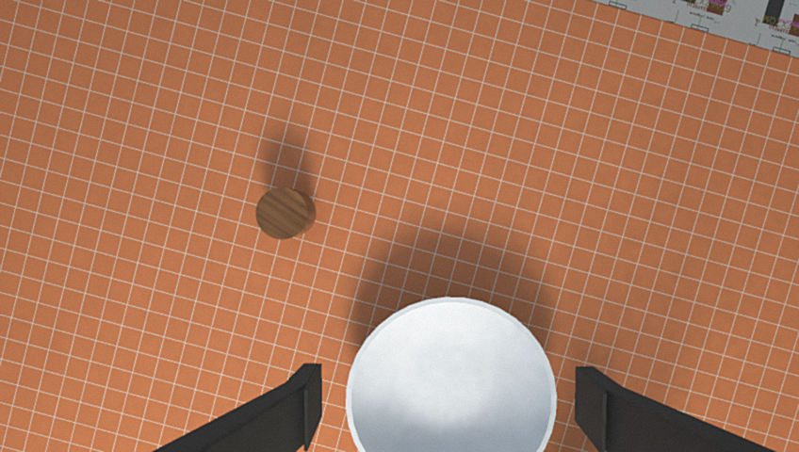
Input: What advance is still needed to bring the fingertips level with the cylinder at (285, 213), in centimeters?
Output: 9.6
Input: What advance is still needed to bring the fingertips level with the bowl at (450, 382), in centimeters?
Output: 12.0
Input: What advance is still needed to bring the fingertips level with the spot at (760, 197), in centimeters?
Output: 12.8
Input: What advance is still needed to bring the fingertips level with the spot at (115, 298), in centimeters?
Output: 12.0
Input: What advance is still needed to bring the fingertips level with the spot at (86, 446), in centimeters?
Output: 12.0
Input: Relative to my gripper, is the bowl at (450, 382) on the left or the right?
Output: right
